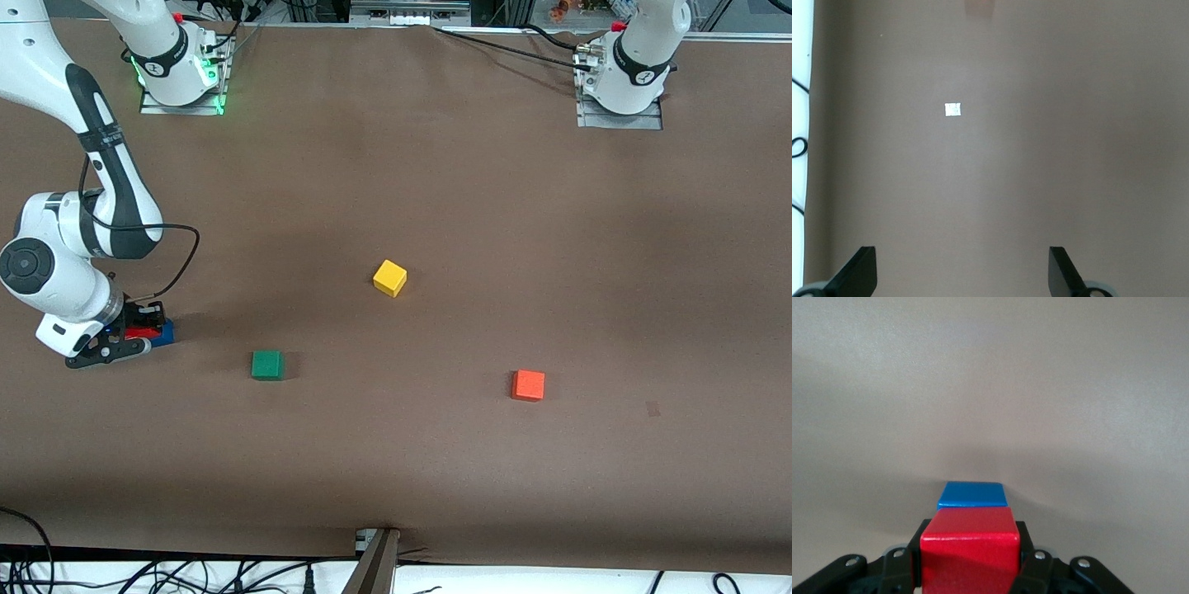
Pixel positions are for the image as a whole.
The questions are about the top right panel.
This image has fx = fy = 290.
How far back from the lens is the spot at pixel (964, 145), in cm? The camera is 56.9 cm from the spot at pixel (964, 145).
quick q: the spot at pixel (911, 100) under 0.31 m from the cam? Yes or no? no
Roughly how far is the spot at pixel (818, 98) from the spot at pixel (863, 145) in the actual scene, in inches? roughly 4.9 in
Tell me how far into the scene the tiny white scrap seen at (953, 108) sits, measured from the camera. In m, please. Roughly 0.565 m.
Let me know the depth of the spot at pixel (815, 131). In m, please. I'd estimate 0.557 m.
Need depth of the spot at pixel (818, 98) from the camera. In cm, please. Roughly 55.3 cm.
